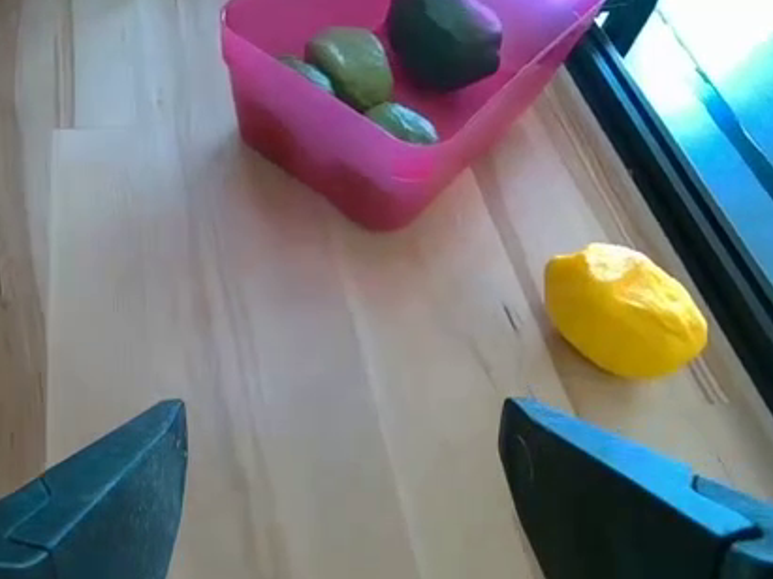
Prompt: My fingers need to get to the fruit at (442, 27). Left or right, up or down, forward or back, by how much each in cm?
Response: Right: 6.6 centimeters, then up: 8.8 centimeters, then forward: 26.1 centimeters.

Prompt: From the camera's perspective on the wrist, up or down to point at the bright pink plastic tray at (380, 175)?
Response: Up.

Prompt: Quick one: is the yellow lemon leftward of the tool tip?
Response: No.

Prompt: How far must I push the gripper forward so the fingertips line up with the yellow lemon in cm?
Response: 13.8 centimeters.

